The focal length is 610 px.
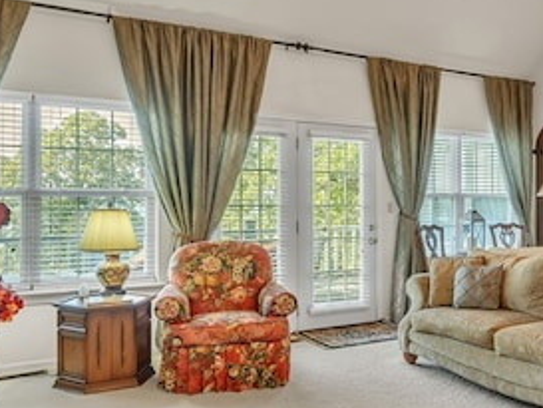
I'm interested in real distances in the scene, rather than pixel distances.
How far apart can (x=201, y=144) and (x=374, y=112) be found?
6.39ft

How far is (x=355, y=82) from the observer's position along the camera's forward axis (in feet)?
20.5

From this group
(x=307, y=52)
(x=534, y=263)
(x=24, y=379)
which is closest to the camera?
(x=534, y=263)

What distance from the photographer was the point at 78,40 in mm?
5259

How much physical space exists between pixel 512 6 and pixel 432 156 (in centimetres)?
183

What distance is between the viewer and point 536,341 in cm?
337

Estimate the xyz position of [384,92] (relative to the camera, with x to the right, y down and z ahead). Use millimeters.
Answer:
(1220, -1180, 6285)

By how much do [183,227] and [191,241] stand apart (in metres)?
0.14

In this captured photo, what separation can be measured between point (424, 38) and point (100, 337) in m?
4.30

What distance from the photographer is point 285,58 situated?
5.94 metres

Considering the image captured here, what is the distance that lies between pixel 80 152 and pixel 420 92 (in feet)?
11.3

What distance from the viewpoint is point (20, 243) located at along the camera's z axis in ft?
17.0

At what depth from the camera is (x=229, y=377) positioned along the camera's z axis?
4.31 meters

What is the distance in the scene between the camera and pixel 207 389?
4294 mm

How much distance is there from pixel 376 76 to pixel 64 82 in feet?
9.58

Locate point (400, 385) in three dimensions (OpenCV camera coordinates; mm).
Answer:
(935, 1290, 4224)

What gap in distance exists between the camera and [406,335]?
4653 millimetres

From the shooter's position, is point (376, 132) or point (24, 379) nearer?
point (24, 379)

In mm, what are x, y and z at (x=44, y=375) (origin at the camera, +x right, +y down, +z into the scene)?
(-1660, 1299, 5018)

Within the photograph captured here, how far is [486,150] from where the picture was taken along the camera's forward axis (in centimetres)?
702

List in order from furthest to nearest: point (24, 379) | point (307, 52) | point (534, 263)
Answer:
point (307, 52)
point (24, 379)
point (534, 263)

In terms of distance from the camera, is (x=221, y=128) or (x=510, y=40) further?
(x=510, y=40)
